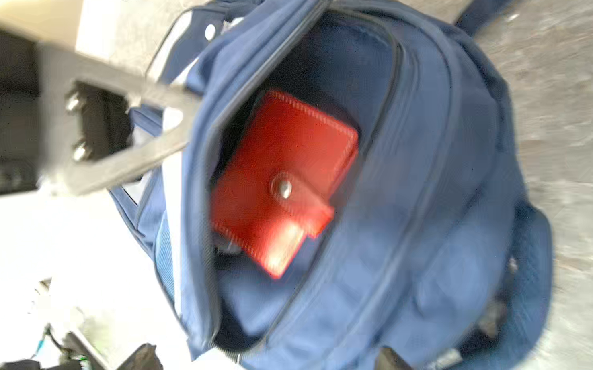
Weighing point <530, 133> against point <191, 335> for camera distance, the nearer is point <191, 335>.
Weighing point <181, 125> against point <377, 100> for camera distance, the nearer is point <181, 125>.
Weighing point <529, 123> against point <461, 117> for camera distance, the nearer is point <461, 117>.
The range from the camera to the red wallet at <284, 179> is 5.4 inches.
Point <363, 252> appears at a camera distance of 5.6 inches.
